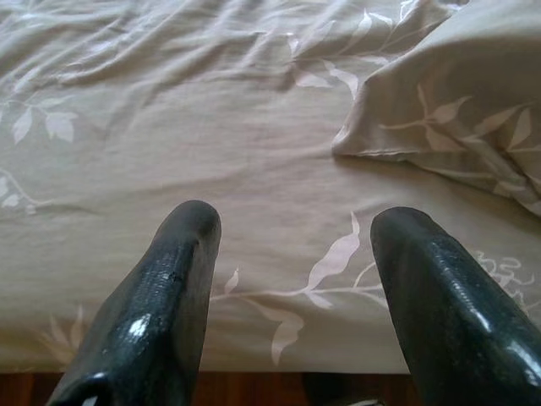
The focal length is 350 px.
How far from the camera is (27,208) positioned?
0.312 m

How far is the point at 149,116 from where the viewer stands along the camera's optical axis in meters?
0.325

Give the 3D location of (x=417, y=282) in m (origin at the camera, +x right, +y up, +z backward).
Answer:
(0.032, -0.018, -0.076)

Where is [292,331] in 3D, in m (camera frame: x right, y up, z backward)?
(0.016, -0.105, -0.274)

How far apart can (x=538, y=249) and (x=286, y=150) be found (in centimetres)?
21.2

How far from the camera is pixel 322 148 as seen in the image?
300 millimetres

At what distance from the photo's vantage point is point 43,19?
36.8 centimetres

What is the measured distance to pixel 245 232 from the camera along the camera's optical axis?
0.941 feet

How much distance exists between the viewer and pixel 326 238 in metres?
0.278

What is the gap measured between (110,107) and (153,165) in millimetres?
80

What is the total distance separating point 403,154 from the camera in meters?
0.280

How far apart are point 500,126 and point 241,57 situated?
0.756 ft

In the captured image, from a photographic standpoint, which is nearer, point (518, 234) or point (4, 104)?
point (518, 234)

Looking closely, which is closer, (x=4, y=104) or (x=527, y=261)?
(x=527, y=261)

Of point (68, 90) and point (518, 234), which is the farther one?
point (68, 90)

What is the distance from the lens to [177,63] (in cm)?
33.6

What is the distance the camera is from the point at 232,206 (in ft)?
0.963

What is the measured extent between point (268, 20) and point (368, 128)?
156 mm

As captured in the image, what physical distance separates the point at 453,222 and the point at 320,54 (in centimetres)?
19.2

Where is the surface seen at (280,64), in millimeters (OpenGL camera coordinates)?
(7, 131, -325)

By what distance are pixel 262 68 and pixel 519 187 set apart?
9.37 inches
